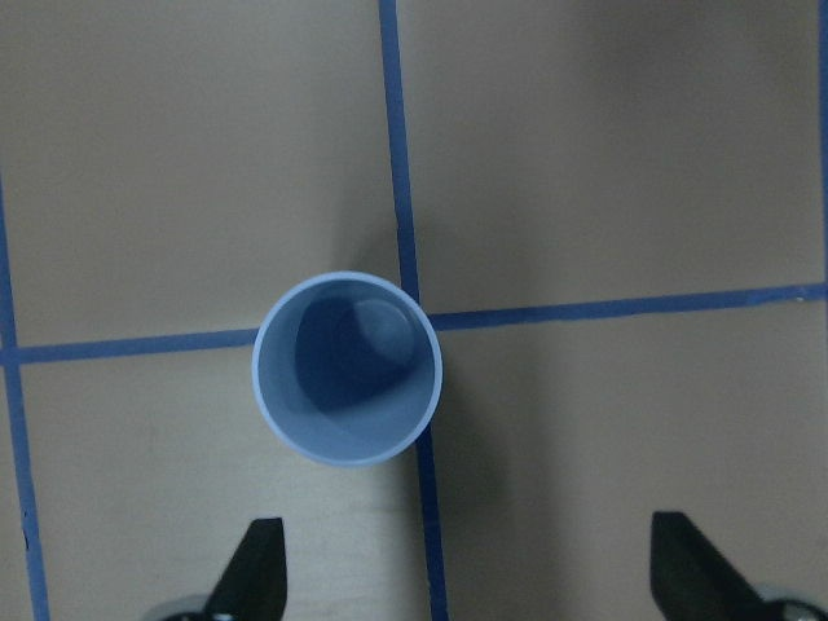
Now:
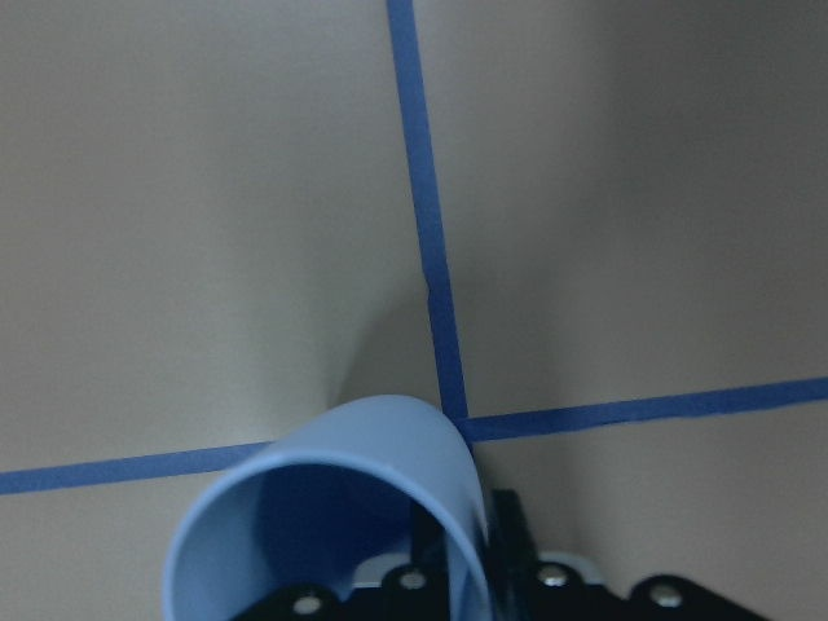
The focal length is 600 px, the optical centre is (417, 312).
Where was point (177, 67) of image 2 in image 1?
[230, 59]
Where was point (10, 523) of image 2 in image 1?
[75, 387]
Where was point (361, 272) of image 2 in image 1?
[352, 210]
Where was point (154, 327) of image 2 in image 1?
[199, 243]
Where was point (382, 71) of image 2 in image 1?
[374, 73]
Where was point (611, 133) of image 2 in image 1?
[526, 125]
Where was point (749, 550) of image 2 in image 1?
[611, 416]
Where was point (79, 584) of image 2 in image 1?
[125, 435]
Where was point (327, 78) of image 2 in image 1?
[336, 74]
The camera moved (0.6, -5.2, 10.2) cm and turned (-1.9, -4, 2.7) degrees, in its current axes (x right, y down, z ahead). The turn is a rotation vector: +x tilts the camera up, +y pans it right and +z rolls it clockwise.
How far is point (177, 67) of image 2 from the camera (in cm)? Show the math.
Match in image 1: (230, 59)
Lens distortion: small
Corrected for the turn = (230, 59) rotated by (1.9, 4, -2.7) degrees = (261, 49)
Parallax in x = 261 - 177 = 84 px
Pixels from centre = 261 - 417 = -156 px
Depth = (focal length × move right - pixels from centre × move ahead) / parallax = (600 × 0.6 - (-156) × 10.2) / 84 = (360 - (-1591.2)) / 84 = 1951.2 / 84 = 23.2 cm
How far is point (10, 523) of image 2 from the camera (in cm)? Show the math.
Match in image 1: (75, 387)
Lens distortion: small
Corrected for the turn = (75, 387) rotated by (1.9, 4, -2.7) degrees = (133, 379)
Parallax in y = 379 - 523 = -144 px
Pixels from centre = 379 - 312 = 67 px
Depth = (focal length × move down - pixels from centre × move ahead) / parallax = (600 × (-5.2) - 67 × 10.2) / (-144) = (-3120 - 683.4) / (-144) = -3803.4 / (-144) = 26.4 cm
